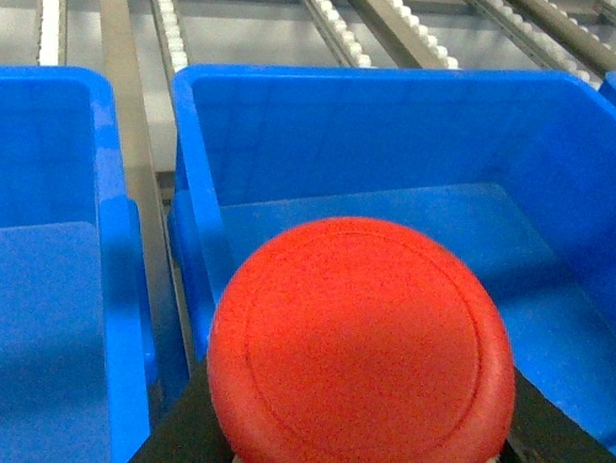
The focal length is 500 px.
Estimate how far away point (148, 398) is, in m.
0.217
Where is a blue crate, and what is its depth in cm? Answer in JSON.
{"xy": [518, 168], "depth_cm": 59.5}
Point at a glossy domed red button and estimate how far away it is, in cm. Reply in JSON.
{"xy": [359, 342], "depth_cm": 6.1}
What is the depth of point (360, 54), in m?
0.797
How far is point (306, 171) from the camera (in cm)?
49.5
